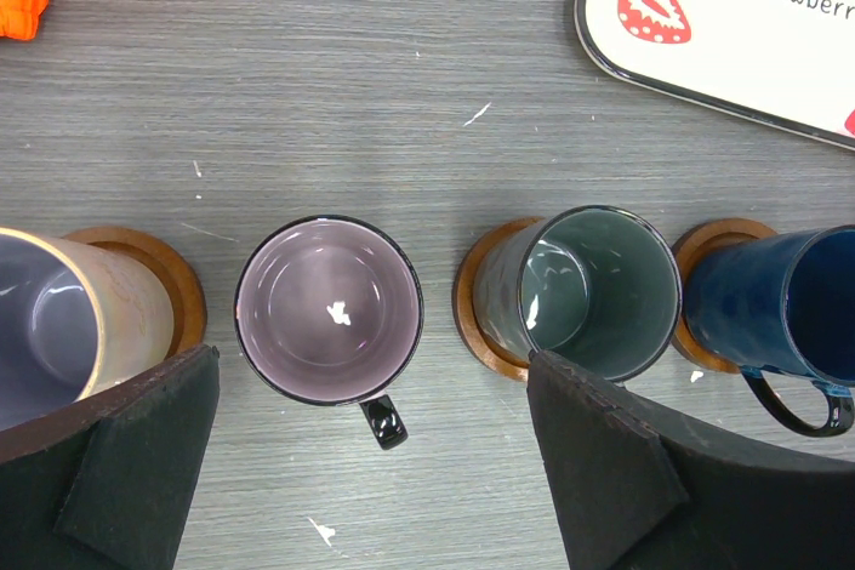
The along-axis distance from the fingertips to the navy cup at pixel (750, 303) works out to 10.9cm.
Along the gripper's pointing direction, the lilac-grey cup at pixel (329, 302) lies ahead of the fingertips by 12.8cm.
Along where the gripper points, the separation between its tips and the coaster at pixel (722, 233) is 18.5cm.
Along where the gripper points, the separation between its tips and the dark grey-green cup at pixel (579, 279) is 15.2cm.
